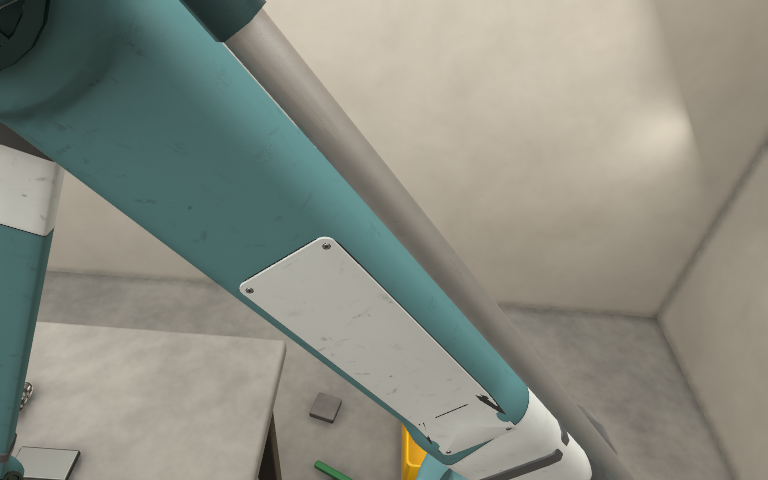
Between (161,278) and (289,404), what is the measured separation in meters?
0.865

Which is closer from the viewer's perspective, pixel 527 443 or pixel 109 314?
pixel 527 443

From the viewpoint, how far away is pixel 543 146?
1.739 meters

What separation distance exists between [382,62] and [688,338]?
160.3 cm

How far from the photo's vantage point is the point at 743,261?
175.9 centimetres

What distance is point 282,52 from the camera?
0.145 meters

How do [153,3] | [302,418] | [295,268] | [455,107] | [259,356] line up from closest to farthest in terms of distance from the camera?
[153,3]
[295,268]
[259,356]
[455,107]
[302,418]

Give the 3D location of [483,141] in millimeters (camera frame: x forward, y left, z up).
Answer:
(1736, -339, 335)

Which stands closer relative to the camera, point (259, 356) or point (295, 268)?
point (295, 268)

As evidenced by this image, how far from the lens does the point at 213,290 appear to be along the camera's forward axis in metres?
2.204

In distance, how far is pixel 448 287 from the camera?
211 millimetres

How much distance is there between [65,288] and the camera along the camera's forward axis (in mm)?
2154

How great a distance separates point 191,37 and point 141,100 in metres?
0.031

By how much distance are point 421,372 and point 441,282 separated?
14.0 cm

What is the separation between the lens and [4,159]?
10.61 inches

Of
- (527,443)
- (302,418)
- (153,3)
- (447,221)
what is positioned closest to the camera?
(153,3)

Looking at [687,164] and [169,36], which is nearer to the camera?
[169,36]

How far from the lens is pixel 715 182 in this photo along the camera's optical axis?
1805mm

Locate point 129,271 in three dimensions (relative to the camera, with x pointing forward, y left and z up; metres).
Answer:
(2.207, 1.102, -0.136)

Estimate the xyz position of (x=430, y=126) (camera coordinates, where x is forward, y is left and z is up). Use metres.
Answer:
(1.707, -0.156, 0.380)

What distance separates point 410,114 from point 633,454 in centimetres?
139.3

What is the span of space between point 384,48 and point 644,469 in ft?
5.334

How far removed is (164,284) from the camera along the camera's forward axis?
2.211 metres
